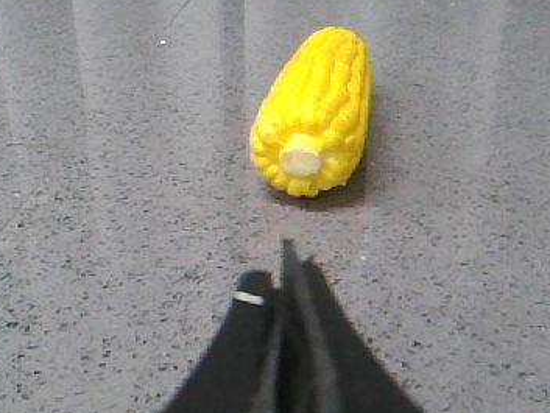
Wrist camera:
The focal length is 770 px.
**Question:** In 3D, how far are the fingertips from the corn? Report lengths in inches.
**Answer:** 8.4 inches

